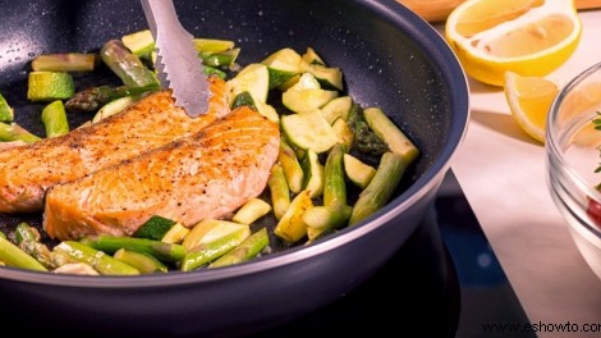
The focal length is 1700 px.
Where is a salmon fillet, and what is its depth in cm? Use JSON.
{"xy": [91, 149], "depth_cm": 75.1}
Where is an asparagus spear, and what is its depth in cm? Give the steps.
Pixel: (137, 246)
Edge pixels: (82, 238), (184, 252)
Size in the image = √((184 − 82)² + (252 − 238)²) = 103 px
Physical size ≈ 4.3 cm
Depth = focal length × physical size / size in the image = 1700 × 4.3 / 103 = 71.0 cm
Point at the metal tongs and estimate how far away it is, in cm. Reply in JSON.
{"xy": [165, 24], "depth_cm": 76.0}
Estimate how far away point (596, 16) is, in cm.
86.9
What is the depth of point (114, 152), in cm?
75.0
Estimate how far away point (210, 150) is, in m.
0.736
